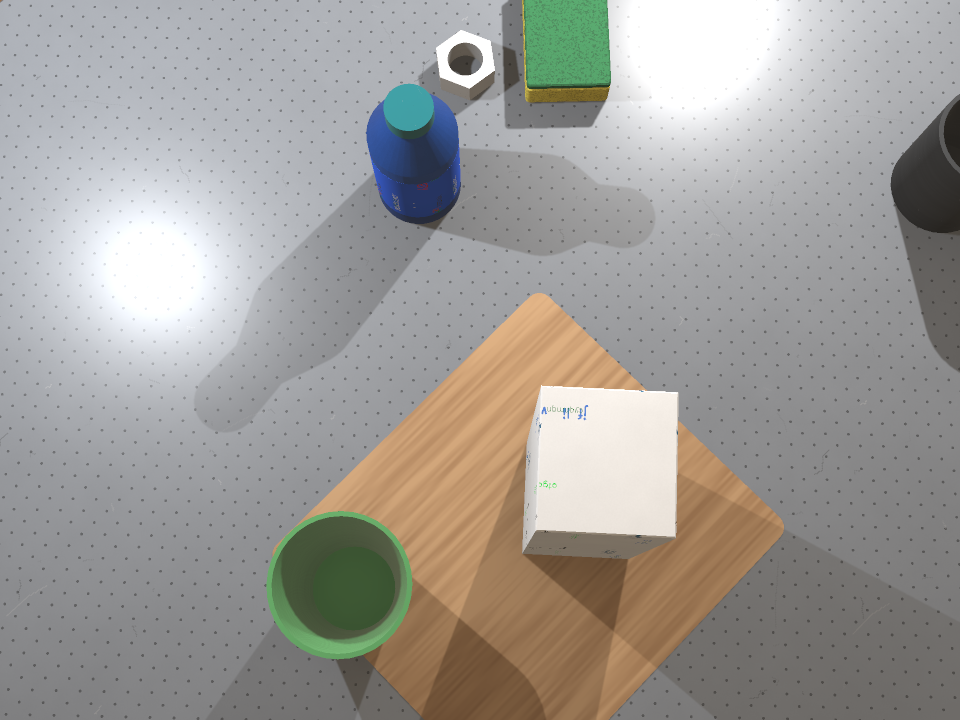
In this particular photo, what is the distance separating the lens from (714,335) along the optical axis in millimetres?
852

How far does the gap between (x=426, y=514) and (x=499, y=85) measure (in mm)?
308

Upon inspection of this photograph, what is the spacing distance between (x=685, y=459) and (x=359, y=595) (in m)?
0.233

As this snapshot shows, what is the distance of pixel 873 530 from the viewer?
82.5 cm

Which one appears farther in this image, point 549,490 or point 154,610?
point 154,610

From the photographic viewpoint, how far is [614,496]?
0.623 m

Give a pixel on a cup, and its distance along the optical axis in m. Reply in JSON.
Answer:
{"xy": [339, 585], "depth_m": 0.813}

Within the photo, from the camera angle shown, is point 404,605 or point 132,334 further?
point 132,334

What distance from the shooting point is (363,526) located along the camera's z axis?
2.474 feet

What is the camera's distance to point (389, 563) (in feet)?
2.646

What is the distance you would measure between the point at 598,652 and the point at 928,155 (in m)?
0.383

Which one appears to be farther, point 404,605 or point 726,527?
point 726,527

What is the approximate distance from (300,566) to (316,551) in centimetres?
1.6

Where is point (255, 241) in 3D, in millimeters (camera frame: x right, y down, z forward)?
(-155, -82, 866)

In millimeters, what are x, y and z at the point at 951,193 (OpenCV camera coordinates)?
(302, -107, 802)

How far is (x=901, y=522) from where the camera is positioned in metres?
0.826

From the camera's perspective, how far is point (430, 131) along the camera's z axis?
75.8 cm

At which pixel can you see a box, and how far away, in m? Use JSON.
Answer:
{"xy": [601, 472], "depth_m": 0.625}

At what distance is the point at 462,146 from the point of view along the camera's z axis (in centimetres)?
88.0
